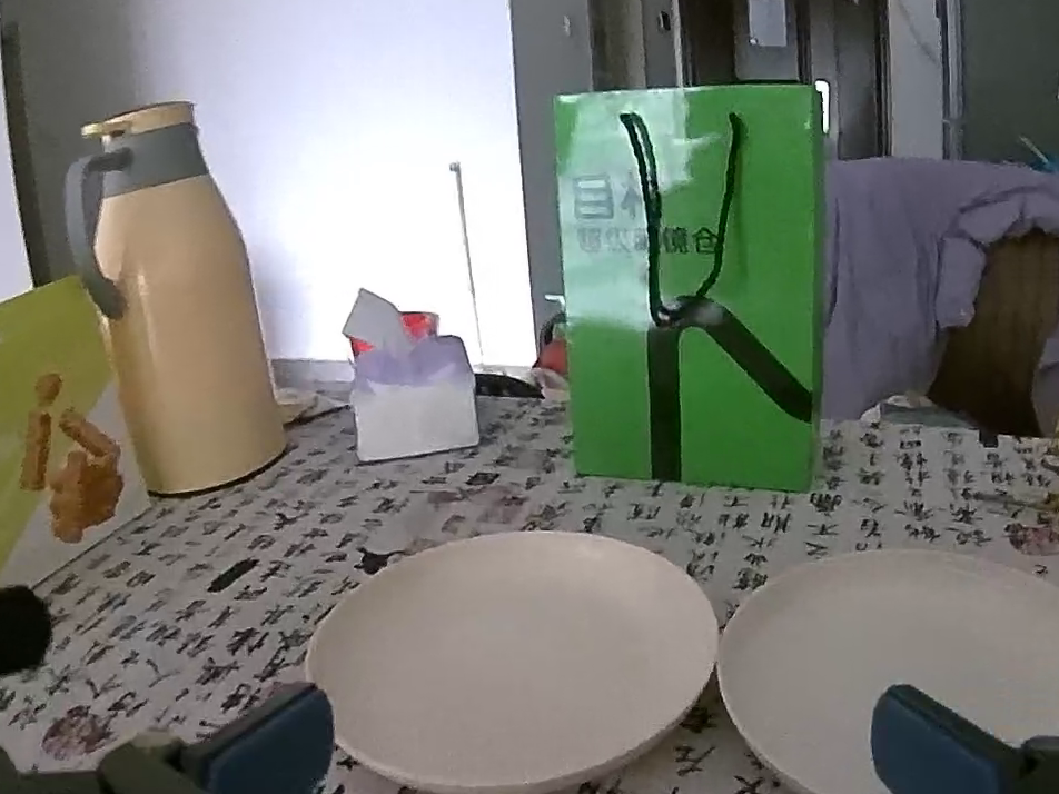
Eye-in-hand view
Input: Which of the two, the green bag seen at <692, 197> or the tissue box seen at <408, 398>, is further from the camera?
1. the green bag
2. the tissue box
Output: 2
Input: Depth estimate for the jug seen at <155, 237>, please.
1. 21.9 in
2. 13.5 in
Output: 1
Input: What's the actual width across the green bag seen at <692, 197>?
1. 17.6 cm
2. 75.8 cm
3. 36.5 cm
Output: 1
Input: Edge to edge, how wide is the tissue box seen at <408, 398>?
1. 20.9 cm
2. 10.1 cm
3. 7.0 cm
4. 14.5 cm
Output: 2
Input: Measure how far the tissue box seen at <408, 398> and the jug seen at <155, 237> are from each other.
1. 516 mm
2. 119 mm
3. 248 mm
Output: 3
